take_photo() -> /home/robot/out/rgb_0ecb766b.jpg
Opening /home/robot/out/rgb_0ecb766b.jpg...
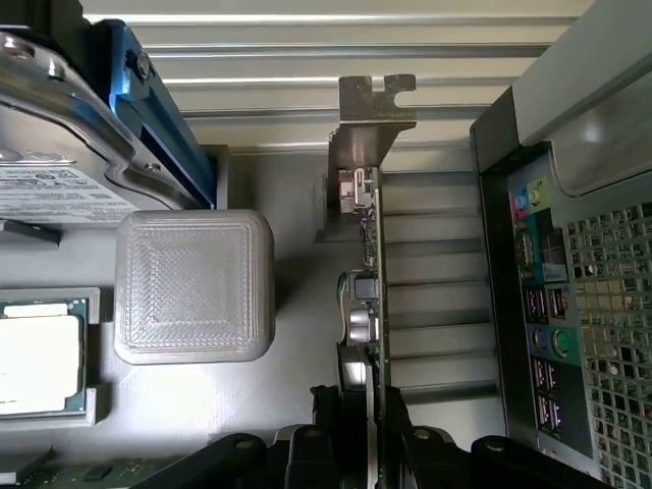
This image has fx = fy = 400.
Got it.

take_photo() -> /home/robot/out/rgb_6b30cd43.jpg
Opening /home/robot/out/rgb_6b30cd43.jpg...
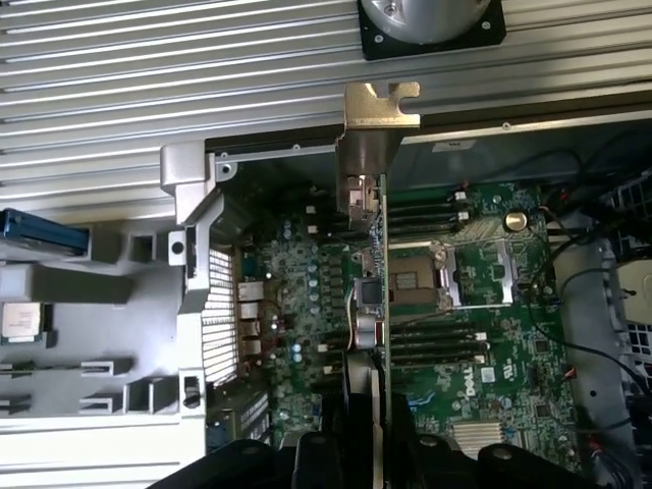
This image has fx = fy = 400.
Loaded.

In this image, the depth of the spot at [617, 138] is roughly 28.8 cm.
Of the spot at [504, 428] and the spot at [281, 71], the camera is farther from the spot at [281, 71].
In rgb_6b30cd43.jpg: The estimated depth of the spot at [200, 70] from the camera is 47.6 cm.
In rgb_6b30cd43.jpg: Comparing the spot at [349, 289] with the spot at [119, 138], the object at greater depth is the spot at [119, 138].
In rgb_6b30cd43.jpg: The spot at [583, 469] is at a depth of 36.1 cm.
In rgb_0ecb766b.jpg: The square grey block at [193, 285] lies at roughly 7.3 cm from the camera.
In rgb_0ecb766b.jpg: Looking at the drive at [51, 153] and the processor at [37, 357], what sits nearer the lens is the drive.
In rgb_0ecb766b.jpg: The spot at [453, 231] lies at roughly 22.9 cm from the camera.
